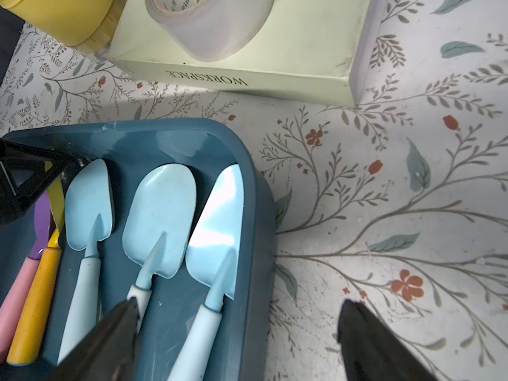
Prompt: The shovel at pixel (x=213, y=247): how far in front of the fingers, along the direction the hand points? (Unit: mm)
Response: 103 millimetres ahead.

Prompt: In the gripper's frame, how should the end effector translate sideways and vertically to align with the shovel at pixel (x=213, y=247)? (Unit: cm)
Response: Shift 2.3 centimetres to the left and 6.8 centimetres down.

